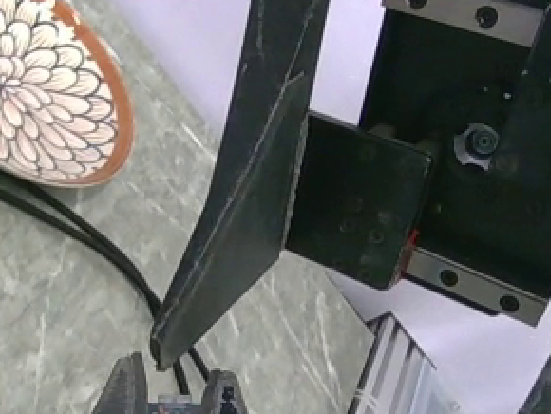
- Depth of the brown-rimmed floral plate at (6,63) from the viewer?
1: 190.5 cm 2: 346.9 cm 3: 104.6 cm 4: 57.5 cm
- 4
- Range to the spot at pixel (141,264)?
1: 30.9 cm 2: 16.2 cm 3: 8.5 cm 4: 58.7 cm
- 4
- please estimate depth for the spot at pixel (443,337)
1: 54.5 cm 2: 86.4 cm
- 2
- How far back from the lens is the spot at pixel (428,213)?
1: 73.2 cm 2: 50.8 cm 3: 24.5 cm 4: 35.3 cm
- 3
- How far from the spot at pixel (208,168) is the brown-rimmed floral plate at (6,63)?
1: 191.0 cm 2: 46.1 cm 3: 22.7 cm 4: 93.9 cm
- 3
- Measured from the camera, is the spot at pixel (190,10) farther than the spot at pixel (145,149)?
1: Yes 2: No
- 1
